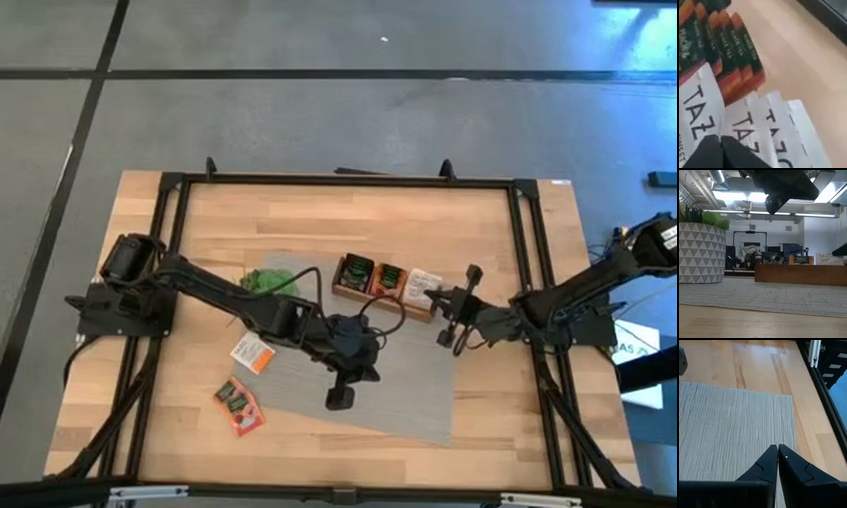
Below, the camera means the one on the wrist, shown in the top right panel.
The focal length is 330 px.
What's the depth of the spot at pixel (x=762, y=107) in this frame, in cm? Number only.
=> 14.1
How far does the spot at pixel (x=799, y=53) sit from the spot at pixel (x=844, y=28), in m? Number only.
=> 0.106
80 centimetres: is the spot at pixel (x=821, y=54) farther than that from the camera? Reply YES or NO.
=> NO
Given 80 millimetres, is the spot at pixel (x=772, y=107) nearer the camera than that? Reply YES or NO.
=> NO
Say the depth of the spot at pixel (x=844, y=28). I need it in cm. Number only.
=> 44.8
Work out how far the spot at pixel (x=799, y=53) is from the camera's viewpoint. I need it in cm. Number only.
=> 37.0
